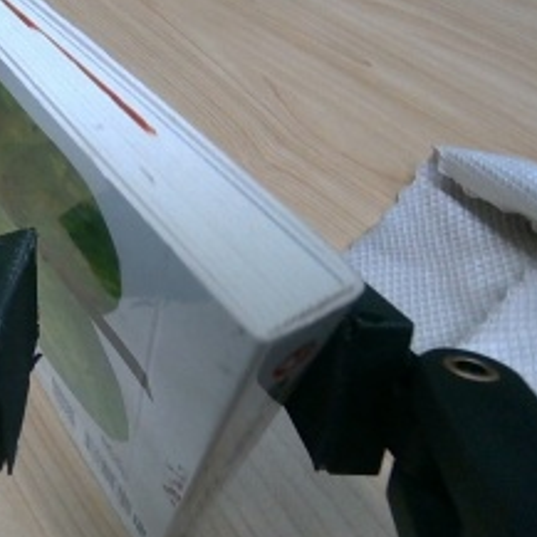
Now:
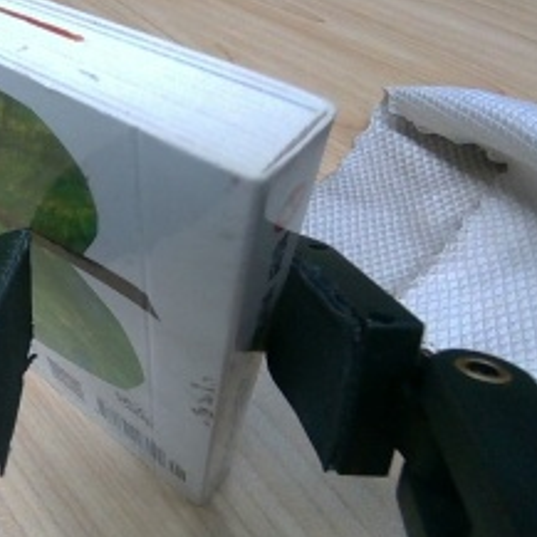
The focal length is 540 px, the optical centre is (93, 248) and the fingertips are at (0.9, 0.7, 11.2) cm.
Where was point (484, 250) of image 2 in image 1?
[526, 324]
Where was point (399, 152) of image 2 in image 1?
[443, 211]
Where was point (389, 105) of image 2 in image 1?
[438, 164]
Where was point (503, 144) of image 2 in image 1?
out of view
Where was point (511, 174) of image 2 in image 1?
out of view
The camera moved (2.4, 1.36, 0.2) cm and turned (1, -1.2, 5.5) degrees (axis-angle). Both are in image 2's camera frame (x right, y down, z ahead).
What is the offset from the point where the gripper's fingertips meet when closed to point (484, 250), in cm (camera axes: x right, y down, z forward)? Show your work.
In image 1: (526, 324)
Lens distortion: small
With the camera's turn undone = (526, 324) rotated by (-1, 1.2, -5.5) degrees = (552, 292)
Disparity in x = 552 - 484 = 68 px
Pixels from centre = 552 - 93 = 459 px
Depth = (focal length * move right - pixels from centre * move ahead) / disparity = (540 * 2.4 - 459 * 0.2) / 68 = (1296 - 91.8) / 68 = 1204.2 / 68 = 17.7 cm
Right of the camera = (x - centre x) * depth / focal length = (484 - 93) * 17.7 / 540 = 12.8 cm
Down from the camera = (y - centre y) * depth / focal length = (250 - 248) * 17.7 / 540 = 0.1 cm
From the fingertips = (right, down, depth) - fingertips = (12.8, 0.1, 17.7) - (0.9, 0.7, 11.2) = (11.9, -0.6, 6.5) cm
Between the fingers? no
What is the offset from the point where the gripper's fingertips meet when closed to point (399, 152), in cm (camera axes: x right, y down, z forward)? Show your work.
In image 1: (443, 211)
Lens distortion: small
With the camera's turn undone = (443, 211) rotated by (-1, 1.2, -5.5) degrees = (454, 186)
Disparity in x = 454 - 399 = 55 px
Pixels from centre = 454 - 93 = 361 px
Depth = (focal length * move right - pixels from centre * move ahead) / disparity = (540 * 2.4 - 361 * 0.2) / 55 = (1296 - 72.2) / 55 = 1223.8 / 55 = 22.3 cm
Right of the camera ~ 12.7 cm
Down from the camera ~ -4.1 cm
From the fingertips = (right, down, depth) - fingertips = (12.7, -4.1, 22.3) - (0.9, 0.7, 11.2) = (11.8, -4.8, 11.1) cm
Between the fingers? no
